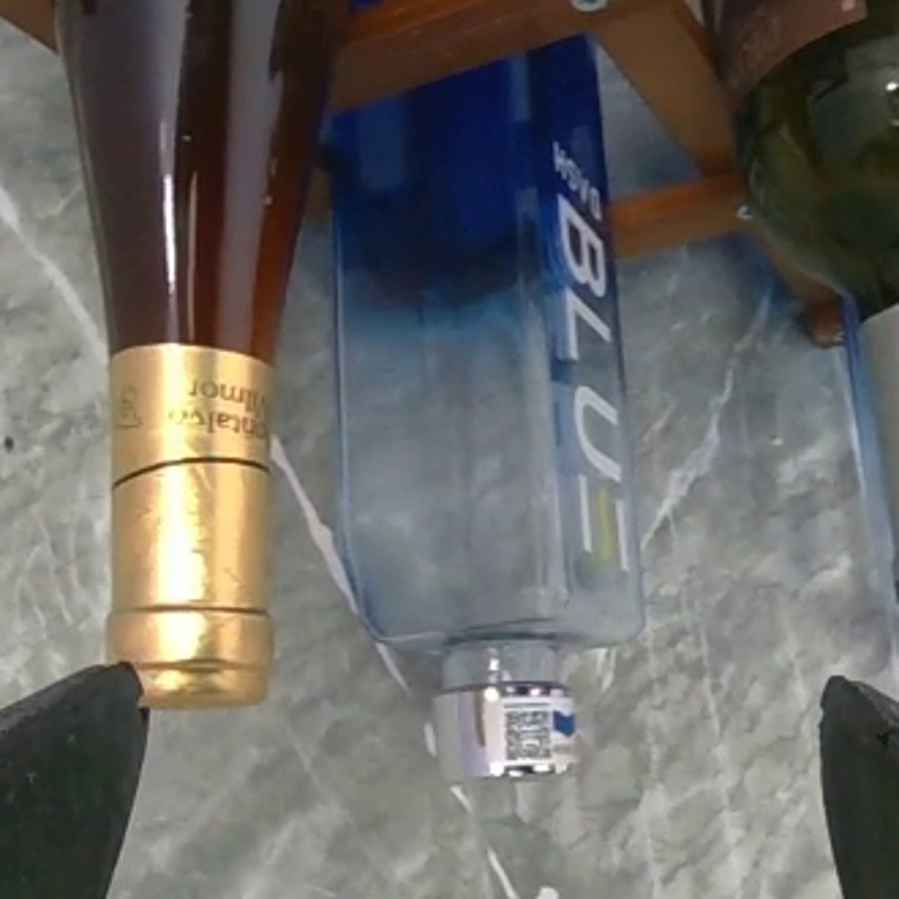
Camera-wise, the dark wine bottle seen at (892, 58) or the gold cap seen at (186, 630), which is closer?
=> The gold cap
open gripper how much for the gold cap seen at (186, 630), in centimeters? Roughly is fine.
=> 3 cm
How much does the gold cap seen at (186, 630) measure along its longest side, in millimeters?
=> 62 mm
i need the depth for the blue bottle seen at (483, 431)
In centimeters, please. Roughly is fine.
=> 27 cm
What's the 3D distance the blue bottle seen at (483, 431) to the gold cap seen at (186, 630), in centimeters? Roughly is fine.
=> 10 cm
